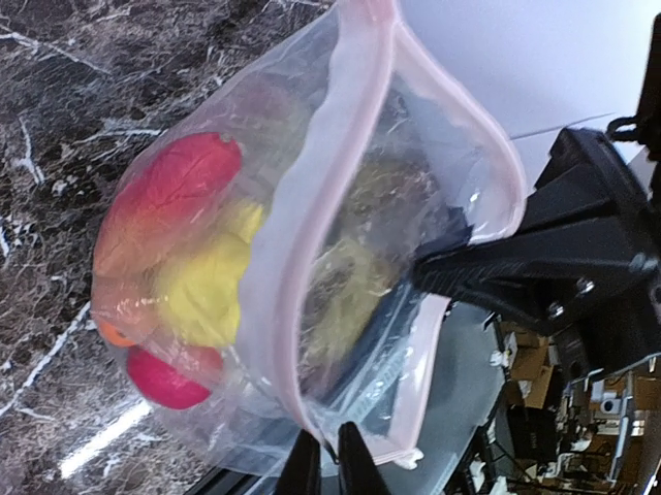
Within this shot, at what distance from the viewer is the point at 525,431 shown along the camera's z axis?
2940mm

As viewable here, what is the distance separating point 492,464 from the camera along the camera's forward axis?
2.553 feet

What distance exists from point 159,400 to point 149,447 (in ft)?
0.42

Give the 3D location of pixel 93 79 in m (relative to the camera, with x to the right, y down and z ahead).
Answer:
(-0.233, -0.172, 0.281)

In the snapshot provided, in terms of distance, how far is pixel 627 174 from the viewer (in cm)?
10.5

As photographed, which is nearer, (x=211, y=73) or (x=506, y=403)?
(x=211, y=73)

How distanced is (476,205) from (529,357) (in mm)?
3530

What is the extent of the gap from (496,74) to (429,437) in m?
0.72

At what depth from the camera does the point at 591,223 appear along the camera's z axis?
0.321 ft

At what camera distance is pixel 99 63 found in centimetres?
28.4

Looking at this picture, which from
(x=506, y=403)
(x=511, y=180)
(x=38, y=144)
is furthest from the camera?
(x=506, y=403)

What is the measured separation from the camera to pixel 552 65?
0.49 m

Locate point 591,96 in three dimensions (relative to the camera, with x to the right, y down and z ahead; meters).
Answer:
(0.487, -0.276, 0.470)

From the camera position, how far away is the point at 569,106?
0.51 metres

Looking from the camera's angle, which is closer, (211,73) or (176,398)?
(176,398)

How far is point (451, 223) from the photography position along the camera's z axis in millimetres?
111

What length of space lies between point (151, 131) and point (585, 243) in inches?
14.57
